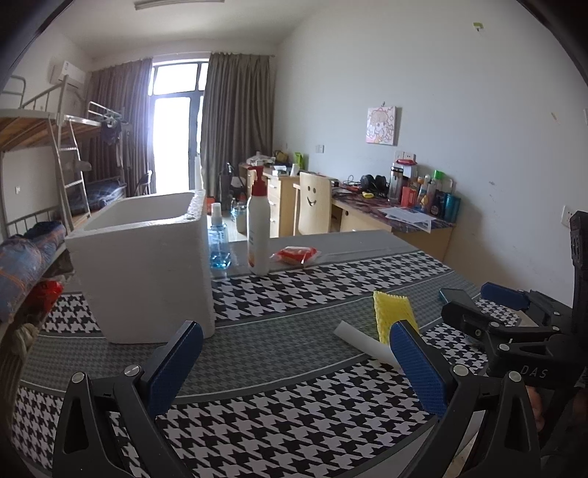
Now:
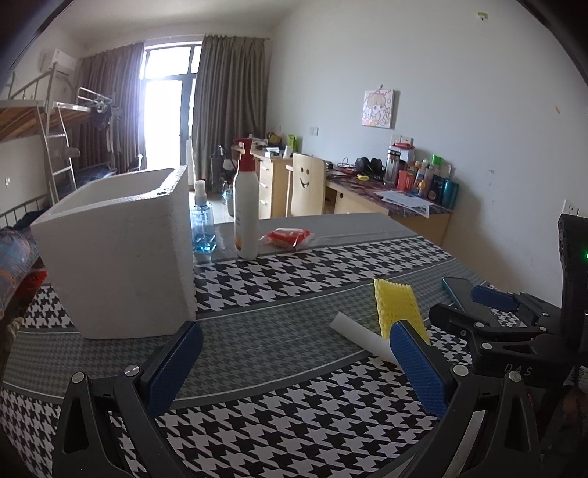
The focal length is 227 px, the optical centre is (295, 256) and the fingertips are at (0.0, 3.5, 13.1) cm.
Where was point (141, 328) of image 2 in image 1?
[165, 334]
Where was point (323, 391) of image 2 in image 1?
[327, 388]
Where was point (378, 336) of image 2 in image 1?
[377, 342]
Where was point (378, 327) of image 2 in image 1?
[377, 334]
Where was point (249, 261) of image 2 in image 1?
[261, 277]
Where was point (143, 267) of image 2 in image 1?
[173, 281]
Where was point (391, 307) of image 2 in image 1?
[389, 317]
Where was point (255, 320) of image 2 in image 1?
[268, 328]
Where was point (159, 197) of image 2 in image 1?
[189, 222]
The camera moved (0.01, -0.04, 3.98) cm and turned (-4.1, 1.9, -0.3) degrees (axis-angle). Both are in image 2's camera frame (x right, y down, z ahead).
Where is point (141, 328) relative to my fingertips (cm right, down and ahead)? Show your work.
In image 1: (165, 334)
Lens distortion: too large to triangulate
Estimated depth ≈ 19.8 cm
Right of the camera ≈ -16.9 cm
Down from the camera ≈ 7.9 cm
From the fingertips = (right, down, depth) - fingertips = (-16.9, 7.9, 19.8) - (0.0, 3.5, 13.1) = (-16.9, 4.4, 6.7) cm
Between the fingers? no
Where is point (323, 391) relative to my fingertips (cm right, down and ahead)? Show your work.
In image 1: (327, 388)
Lens distortion: large, but it has little effect on this depth
With the camera's turn undone = (327, 388) rotated by (4.1, -1.9, 0.3) degrees = (318, 367)
Parallax in y = 367 - 391 = -24 px
Pixels from centre = 367 - 256 = 111 px
Depth = (focal length * move down - pixels from centre * move ahead) / parallax = (227 * (-0.04) - 111 * 3.98) / (-24) = (-9.08 - 441.78) / (-24) = -450.86 / (-24) = 18.8 cm
Right of the camera ≈ 2.7 cm
Down from the camera ≈ 12.9 cm
From the fingertips = (right, down, depth) - fingertips = (2.7, 12.9, 18.8) - (0.0, 3.5, 13.1) = (2.7, 9.4, 5.7) cm
Between the fingers? no
